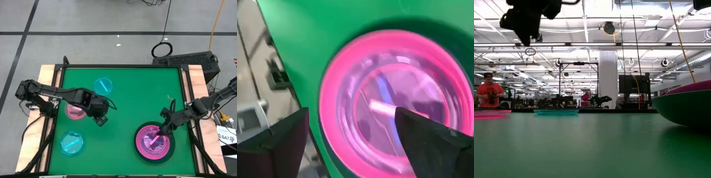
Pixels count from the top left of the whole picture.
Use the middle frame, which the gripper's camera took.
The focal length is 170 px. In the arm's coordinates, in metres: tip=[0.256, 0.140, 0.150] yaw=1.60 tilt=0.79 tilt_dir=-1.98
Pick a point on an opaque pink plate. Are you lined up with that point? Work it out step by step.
Opaque pink plate: pixel (334, 83)
Where the gripper would land if lowered vertically: (415, 95)
Offset right in the image ≈ -0.115 m
Offset up in the image ≈ 0.009 m
Image right, in the arm's axes = (cos(yaw), sin(yaw)) = (cos(1.60), sin(1.60)) = (-0.029, 1.000)
Image up, in the arm's axes = (-sin(yaw), cos(yaw)) = (-1.000, -0.029)
Move = offset right * image right + offset up * image up = -0.115 * (-0.029, 1.000) + 0.009 * (-1.000, -0.029) = (-0.006, -0.115) m
Goal = tip + move = (0.256, 0.140) + (-0.006, -0.115) = (0.250, 0.025) m
Length of the move = sqrt((-0.006)^2 + (-0.115)^2) = 0.115 m
Lined up (within 0.02 m)? 0.115 >= 0.02, so no
